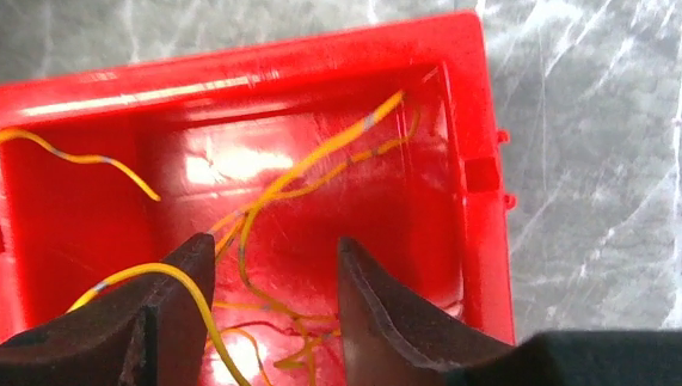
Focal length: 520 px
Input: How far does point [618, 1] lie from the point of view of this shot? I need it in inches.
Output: ~7.4in
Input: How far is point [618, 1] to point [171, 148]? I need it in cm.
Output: ~16.6cm
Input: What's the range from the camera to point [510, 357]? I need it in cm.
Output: ~3.9cm
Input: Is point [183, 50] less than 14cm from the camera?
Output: no
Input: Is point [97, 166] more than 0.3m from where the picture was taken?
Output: no
